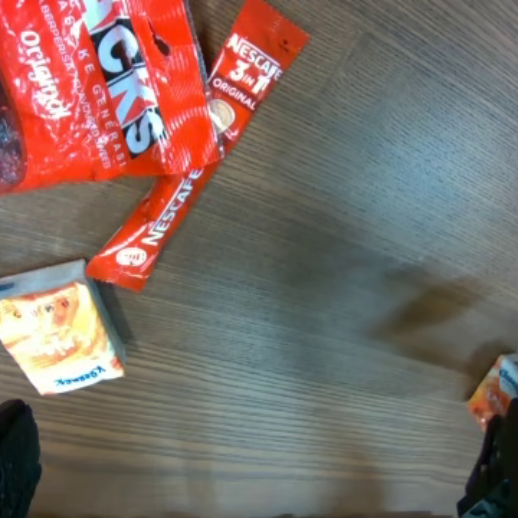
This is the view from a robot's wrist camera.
Question: left/right + up/down from the gripper axis to the red snack bag at x=26, y=101
Answer: You'd go 8.5 cm left and 5.0 cm up.

Question: How far is the red snack bag at x=26, y=101 beyond where the jaws currently end, along the gripper axis?
Answer: 10.0 cm forward.

